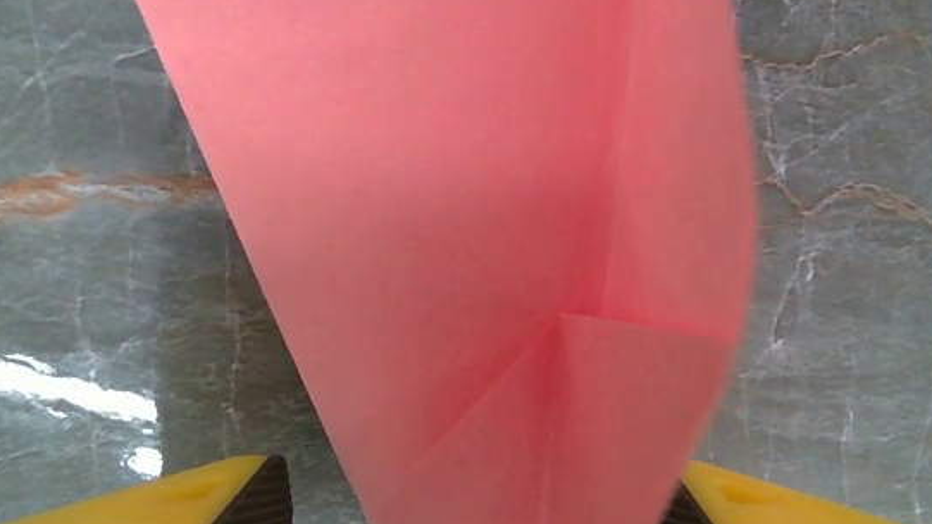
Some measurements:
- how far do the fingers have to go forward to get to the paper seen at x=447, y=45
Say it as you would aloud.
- three centimetres
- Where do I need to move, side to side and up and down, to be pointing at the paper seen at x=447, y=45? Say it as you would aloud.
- zero centimetres left and five centimetres up
